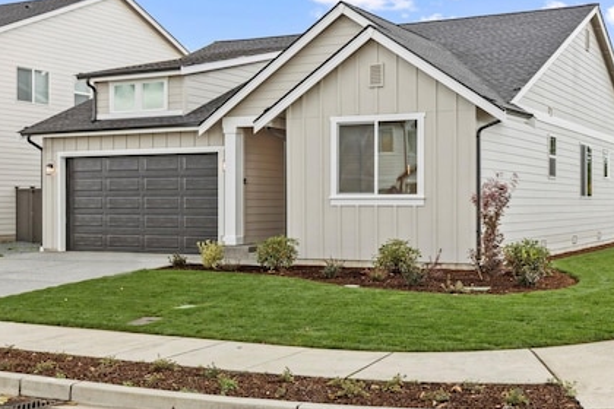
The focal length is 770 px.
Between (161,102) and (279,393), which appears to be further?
(161,102)

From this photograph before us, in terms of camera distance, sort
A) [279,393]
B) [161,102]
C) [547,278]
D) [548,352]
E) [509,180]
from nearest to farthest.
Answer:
[279,393], [548,352], [547,278], [509,180], [161,102]

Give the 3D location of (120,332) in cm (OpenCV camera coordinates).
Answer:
(-222, 152, 925)

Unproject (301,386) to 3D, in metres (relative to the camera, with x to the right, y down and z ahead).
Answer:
(-0.04, 1.53, 6.47)

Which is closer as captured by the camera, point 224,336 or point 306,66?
point 224,336

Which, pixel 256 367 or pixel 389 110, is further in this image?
pixel 389 110

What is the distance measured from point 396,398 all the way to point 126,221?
13.9 m

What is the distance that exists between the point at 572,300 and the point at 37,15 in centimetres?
2100

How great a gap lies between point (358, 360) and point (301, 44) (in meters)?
10.3

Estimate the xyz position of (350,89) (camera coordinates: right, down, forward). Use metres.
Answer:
(0.83, -2.21, 14.83)

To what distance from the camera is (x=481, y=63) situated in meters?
17.2

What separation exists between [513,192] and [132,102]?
31.7 ft

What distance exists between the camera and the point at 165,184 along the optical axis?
1844 centimetres

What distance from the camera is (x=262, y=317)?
9.66 m

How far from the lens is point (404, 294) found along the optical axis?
1103 centimetres

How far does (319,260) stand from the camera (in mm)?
15223

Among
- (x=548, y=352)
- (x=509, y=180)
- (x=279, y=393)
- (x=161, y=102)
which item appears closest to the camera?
(x=279, y=393)

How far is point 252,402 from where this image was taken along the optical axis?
6092 mm

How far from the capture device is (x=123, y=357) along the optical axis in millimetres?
7858

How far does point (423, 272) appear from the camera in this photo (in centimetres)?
1234

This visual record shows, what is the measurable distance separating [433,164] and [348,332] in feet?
20.3

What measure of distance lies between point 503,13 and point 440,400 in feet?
54.7

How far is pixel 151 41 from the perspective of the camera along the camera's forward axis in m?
30.5
